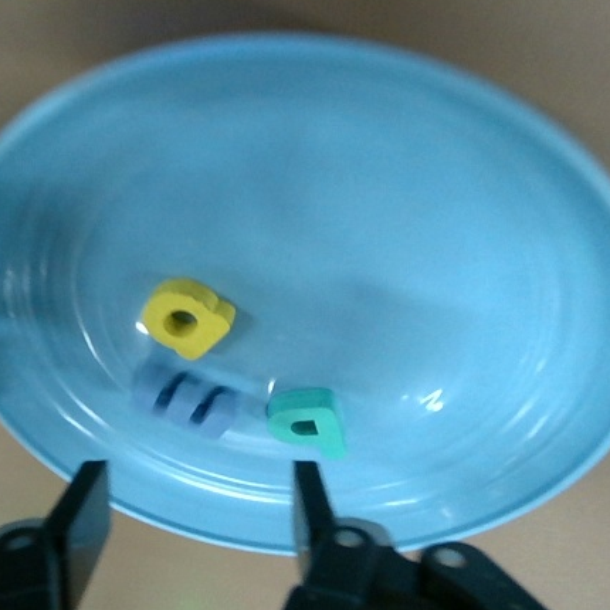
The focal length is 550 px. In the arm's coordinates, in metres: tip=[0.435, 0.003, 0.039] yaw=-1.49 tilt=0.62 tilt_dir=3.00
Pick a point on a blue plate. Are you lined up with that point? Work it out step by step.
Blue plate: at (423, 256)
Where the gripper would land if it went straight down: (220, 386)
Error right in the image: about 0.059 m
Error up in the image: about 0.059 m
Image right, in the arm's axes = (cos(yaw), sin(yaw)) = (cos(-1.49), sin(-1.49)) = (0.081, -0.997)
Image up, in the arm's axes = (-sin(yaw), cos(yaw)) = (0.997, 0.081)
Move = error right * image right + error up * image up = 0.059 * (0.081, -0.997) + 0.059 * (0.997, 0.081) = (0.064, -0.054) m
Target = tip + move = (0.435, 0.003) + (0.064, -0.054) = (0.499, -0.051) m
Length of the move = sqrt(0.064^2 + (-0.054)^2) = 0.084 m
Lined up (within 0.02 m)? 0.084 >= 0.02, so no
